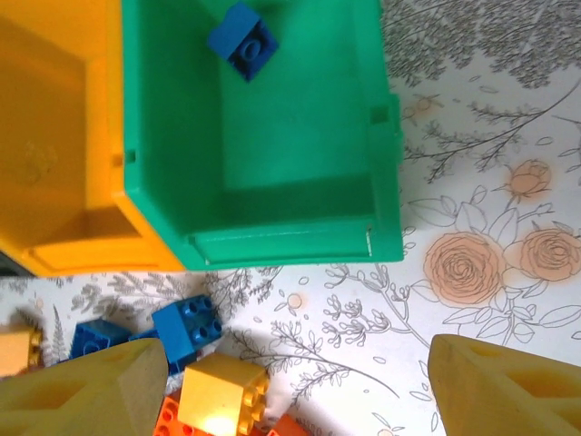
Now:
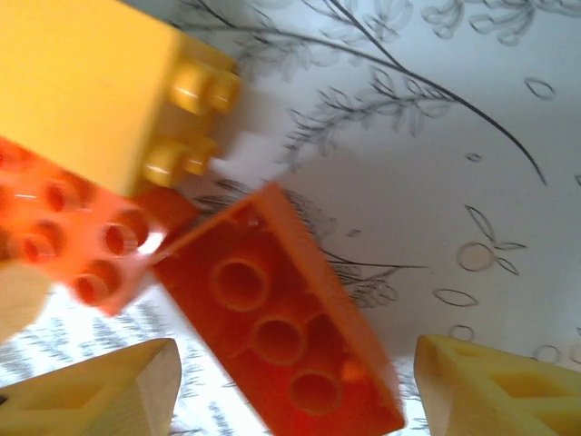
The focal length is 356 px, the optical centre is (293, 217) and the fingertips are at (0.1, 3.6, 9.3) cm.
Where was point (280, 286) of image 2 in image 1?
out of view
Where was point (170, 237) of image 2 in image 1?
out of view
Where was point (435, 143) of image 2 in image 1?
[349, 388]
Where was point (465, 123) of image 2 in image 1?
[357, 377]
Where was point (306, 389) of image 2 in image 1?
out of view
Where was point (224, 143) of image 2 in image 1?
[267, 401]
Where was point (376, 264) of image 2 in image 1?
out of view
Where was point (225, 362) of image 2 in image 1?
out of view
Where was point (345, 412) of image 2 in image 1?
out of view
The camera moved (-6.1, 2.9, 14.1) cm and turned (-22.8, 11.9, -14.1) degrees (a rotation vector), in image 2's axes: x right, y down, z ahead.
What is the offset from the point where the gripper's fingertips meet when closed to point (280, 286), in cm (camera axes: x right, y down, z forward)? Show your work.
Same point in image 1: out of view, so can't triangulate
Depth ≈ 8.9 cm
Right of the camera = (x - centre x) × depth / focal length = (280 - 293) × 8.9 / 356 = -0.3 cm
Down from the camera = (y - centre y) × depth / focal length = (286 - 217) × 8.9 / 356 = 1.7 cm
From the fingertips = (right, down, depth) - fingertips = (-0.3, 1.7, 8.9) - (0.1, 3.6, 9.3) = (-0.4, -1.9, -0.4) cm
Is that point where the fingertips would close? no
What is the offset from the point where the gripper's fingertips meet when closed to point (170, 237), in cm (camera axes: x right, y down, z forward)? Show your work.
Same point in image 1: out of view, so can't triangulate
Depth ≈ 8.6 cm
Right of the camera = (x - centre x) × depth / focal length = (170 - 293) × 8.6 / 356 = -3.0 cm
Down from the camera = (y - centre y) × depth / focal length = (237 - 217) × 8.6 / 356 = 0.5 cm
From the fingertips = (right, down, depth) - fingertips = (-3.0, 0.5, 8.6) - (0.1, 3.6, 9.3) = (-3.1, -3.1, -0.7) cm
Is that point where the fingertips would close? no
